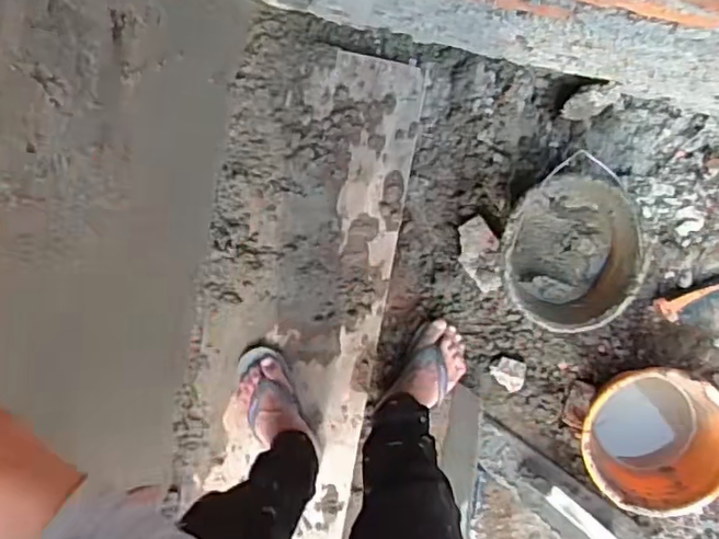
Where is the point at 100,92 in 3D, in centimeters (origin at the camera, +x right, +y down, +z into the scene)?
(-26.4, -18.3, 70.4)

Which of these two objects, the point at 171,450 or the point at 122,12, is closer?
the point at 122,12

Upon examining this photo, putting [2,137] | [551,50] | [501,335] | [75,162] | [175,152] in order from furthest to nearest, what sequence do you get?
[501,335] → [175,152] → [551,50] → [75,162] → [2,137]

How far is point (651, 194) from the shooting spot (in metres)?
1.104

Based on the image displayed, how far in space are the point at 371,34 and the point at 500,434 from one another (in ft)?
2.422

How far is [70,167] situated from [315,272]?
21.17 inches

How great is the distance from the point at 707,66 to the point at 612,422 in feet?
3.797

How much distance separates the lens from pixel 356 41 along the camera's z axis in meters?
1.080

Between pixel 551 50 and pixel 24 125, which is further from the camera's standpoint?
pixel 551 50

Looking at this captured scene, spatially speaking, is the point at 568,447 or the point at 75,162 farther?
the point at 568,447

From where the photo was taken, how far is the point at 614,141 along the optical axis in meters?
1.095

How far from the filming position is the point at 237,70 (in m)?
1.090

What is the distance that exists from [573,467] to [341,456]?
42.6 cm

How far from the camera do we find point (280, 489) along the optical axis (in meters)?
0.938

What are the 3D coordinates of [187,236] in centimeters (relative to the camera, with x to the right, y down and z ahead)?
(-28.3, -5.6, 113.5)

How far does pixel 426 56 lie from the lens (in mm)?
1067

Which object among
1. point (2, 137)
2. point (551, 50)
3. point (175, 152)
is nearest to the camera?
point (2, 137)

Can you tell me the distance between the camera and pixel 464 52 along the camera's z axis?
3.428 ft

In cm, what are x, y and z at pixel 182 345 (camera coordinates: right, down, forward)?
(-30.9, 13.4, 120.6)

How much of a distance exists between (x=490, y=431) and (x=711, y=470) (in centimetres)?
38.6

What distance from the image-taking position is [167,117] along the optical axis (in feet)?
3.181

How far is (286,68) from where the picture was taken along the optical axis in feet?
3.595

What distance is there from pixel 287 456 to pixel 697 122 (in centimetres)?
87.6
